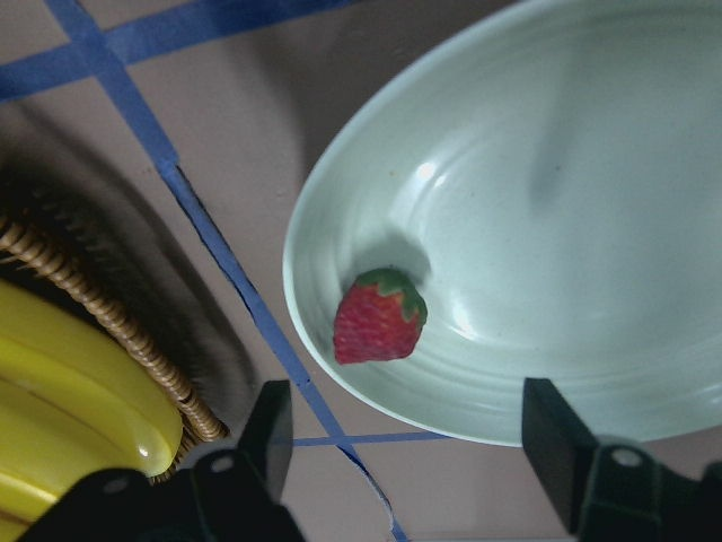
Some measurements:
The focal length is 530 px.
Hit the plate at pixel (535, 169) from its left side, as seen in the image: would it move toward the picture's middle?
(A) yes
(B) no
-> B
To tow the plate at pixel (535, 169) toward the nearer side edge of the picture, do you pull it right?
(A) yes
(B) no
-> A
